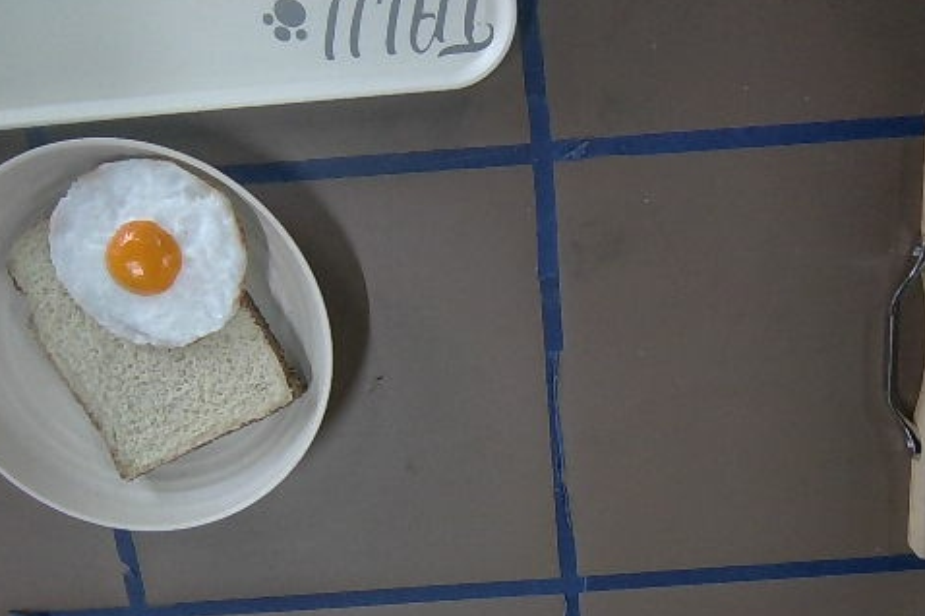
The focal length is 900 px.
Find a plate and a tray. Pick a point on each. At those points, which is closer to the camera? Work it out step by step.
Plate: at (6, 394), depth ≈ 46.5 cm
Tray: at (95, 6), depth ≈ 42.0 cm
Depths: 42.0 < 46.5
Closer to the camera: tray
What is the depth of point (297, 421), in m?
0.466
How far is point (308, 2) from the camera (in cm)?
42.0
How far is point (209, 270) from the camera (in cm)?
43.0
